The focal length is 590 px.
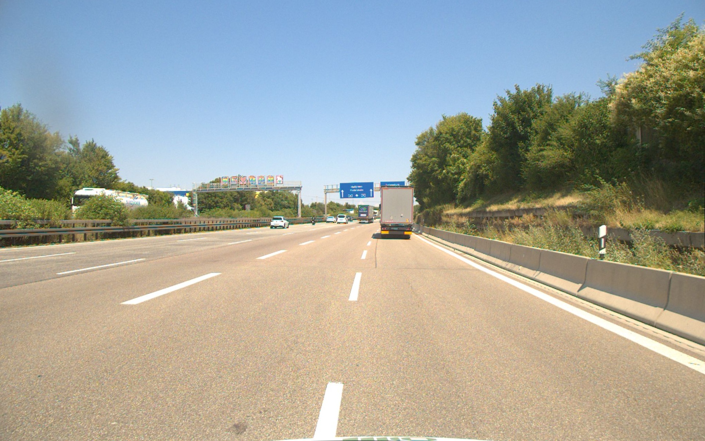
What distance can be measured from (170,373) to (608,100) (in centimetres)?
1692

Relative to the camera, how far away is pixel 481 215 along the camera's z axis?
111 ft

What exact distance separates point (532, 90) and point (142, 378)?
28155 mm

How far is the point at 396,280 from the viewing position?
1550 cm

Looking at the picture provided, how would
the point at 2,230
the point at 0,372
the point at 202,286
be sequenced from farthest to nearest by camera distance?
the point at 2,230 > the point at 202,286 > the point at 0,372

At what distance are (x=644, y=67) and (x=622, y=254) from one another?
21.0 feet

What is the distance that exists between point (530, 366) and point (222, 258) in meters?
17.5

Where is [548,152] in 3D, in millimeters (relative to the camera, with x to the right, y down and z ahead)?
(7340, -2373, 22860)

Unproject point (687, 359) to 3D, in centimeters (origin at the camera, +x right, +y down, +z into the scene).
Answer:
(386, 159, 695)

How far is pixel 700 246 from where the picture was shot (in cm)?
1078

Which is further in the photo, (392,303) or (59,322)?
(392,303)

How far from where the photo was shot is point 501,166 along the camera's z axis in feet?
112

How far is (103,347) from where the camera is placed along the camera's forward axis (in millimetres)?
7072

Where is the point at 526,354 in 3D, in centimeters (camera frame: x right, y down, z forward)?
(198, 154, 700)

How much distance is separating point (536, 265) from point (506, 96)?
17764 mm

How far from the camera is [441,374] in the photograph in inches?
238

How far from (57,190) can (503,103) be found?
64084 mm

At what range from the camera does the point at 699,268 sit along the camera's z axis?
9.11 m

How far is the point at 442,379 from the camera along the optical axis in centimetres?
558

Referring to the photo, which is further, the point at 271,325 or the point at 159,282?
the point at 159,282

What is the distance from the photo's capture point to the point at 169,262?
2041 cm

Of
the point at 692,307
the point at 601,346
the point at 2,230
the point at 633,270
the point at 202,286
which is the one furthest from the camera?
the point at 2,230

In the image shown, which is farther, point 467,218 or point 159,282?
point 467,218
